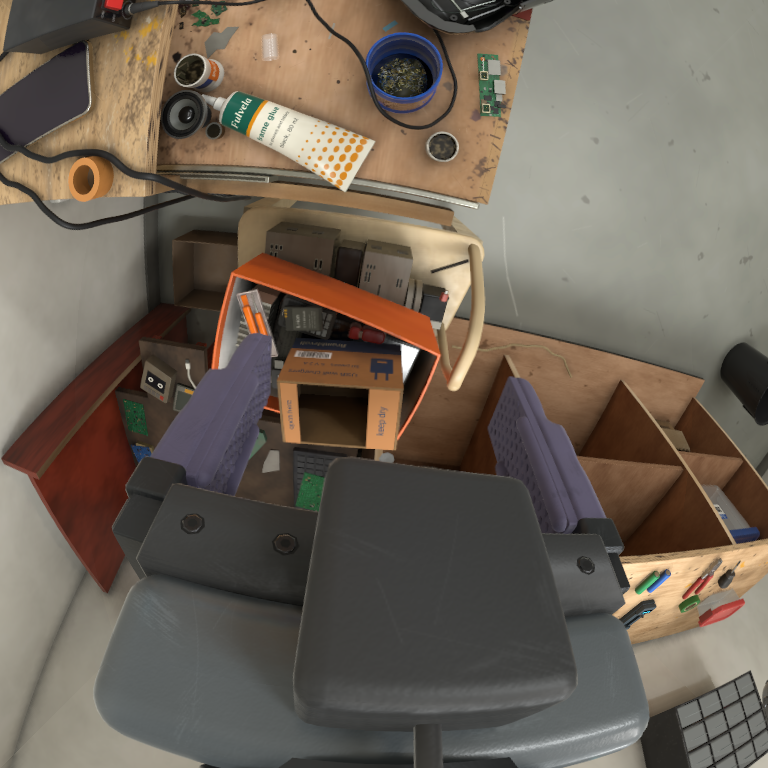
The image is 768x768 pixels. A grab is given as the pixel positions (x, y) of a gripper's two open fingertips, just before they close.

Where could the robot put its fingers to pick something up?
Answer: [[431, 173], [454, 122]]

